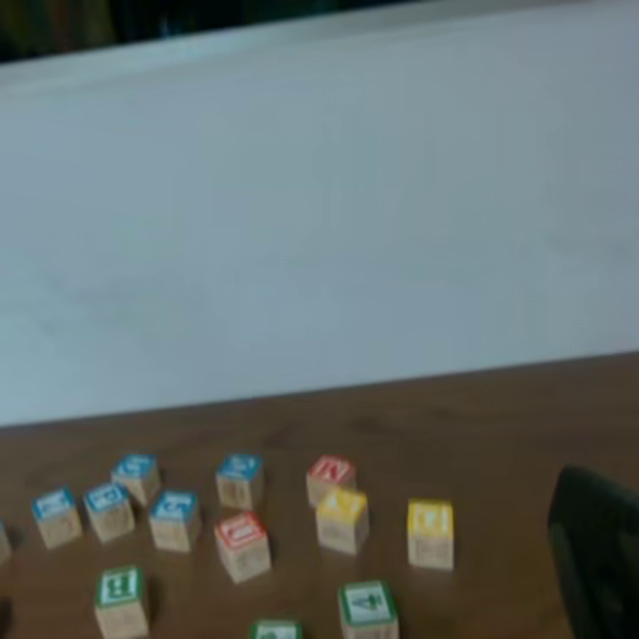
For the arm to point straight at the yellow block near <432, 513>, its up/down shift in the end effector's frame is 222 millimeters down.
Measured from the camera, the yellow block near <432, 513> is 403 millimeters away.
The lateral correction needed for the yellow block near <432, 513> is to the right.
